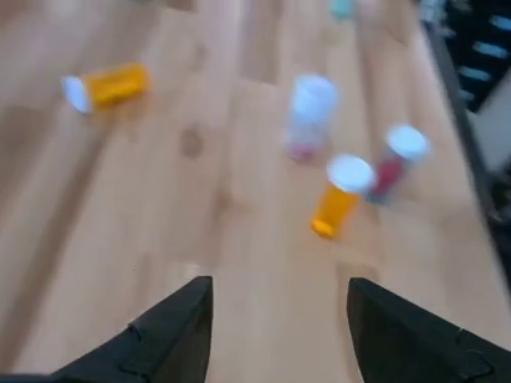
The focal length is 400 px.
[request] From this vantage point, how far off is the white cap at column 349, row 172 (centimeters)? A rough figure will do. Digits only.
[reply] 26
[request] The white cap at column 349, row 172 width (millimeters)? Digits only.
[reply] 29
